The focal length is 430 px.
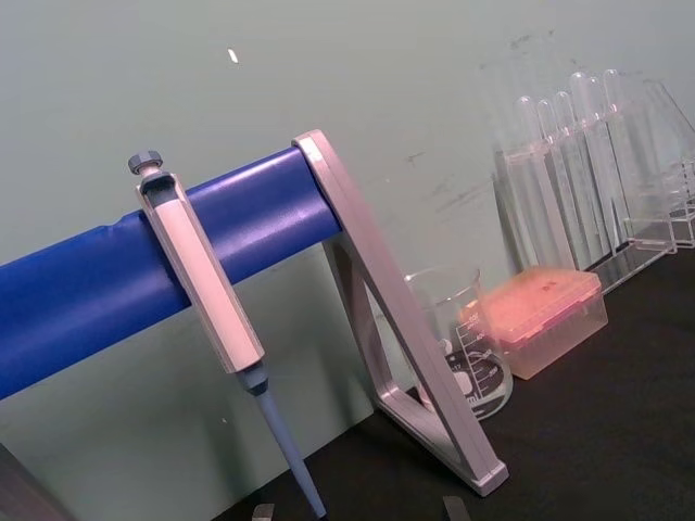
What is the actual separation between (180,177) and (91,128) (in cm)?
8.6

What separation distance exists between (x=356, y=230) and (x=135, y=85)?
269 millimetres

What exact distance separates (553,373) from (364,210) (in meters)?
0.299

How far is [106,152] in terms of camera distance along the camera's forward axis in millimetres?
393

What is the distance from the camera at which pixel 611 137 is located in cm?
60.4

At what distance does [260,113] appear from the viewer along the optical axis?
0.443 m

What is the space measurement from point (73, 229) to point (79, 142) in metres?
0.079

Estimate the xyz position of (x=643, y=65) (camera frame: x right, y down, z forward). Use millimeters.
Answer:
(452, -290, 651)

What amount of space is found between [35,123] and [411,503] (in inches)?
18.34

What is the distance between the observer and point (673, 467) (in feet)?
1.042

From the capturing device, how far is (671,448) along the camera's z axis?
12.99 inches

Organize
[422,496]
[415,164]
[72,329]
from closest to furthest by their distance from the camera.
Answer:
[72,329], [422,496], [415,164]

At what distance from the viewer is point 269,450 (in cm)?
46.3

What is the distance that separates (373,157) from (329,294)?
0.164m

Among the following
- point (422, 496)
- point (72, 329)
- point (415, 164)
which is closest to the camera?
point (72, 329)

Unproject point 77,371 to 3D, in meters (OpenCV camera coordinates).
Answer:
(-0.248, 0.108, 0.387)

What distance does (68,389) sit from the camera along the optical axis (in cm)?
38.5

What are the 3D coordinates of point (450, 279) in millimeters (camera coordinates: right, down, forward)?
(117, 30, 499)

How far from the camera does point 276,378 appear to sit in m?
0.465

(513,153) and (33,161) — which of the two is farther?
(513,153)

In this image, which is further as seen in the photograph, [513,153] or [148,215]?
[513,153]

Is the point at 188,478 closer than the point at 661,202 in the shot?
Yes

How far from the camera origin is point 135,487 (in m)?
0.412
